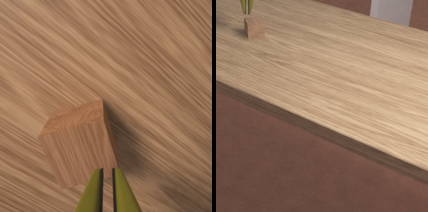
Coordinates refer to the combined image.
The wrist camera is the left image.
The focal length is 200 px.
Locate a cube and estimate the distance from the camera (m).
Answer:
(79, 143), 0.114 m

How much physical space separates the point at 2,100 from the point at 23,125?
0.024m

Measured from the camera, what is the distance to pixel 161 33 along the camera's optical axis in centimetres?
13.1

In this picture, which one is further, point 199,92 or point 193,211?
point 193,211

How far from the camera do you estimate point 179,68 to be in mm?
140

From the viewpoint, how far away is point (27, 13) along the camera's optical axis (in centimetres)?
12.5

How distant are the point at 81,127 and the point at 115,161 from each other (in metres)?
0.030

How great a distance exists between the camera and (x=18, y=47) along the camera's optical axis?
0.132 meters

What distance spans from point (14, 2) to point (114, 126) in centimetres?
10.6

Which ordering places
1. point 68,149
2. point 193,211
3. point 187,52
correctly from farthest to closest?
point 193,211 > point 187,52 > point 68,149

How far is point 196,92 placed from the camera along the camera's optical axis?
146 mm

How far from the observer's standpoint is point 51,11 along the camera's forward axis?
12.5 centimetres

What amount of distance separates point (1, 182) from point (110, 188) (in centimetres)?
9.2

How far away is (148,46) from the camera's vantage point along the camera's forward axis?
0.134m

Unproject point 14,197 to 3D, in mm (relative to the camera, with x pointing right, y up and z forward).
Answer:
(-80, -80, 175)

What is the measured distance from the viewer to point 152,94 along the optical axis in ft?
0.478

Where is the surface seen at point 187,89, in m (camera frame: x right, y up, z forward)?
(0.061, 0.012, 0.145)
